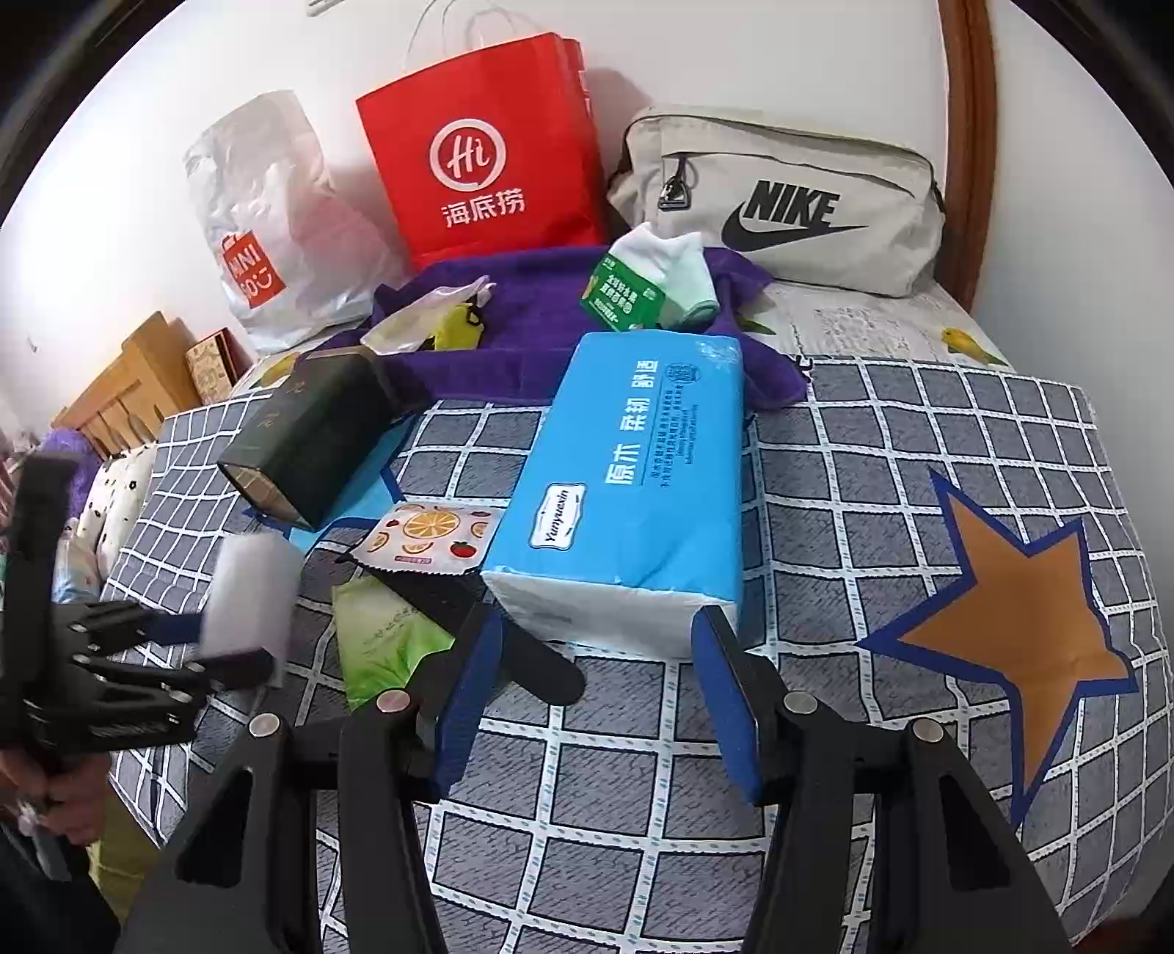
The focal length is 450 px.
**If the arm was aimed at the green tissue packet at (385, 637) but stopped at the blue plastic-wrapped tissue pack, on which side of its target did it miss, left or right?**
right

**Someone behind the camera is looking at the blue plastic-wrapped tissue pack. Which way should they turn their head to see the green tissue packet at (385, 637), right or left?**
left

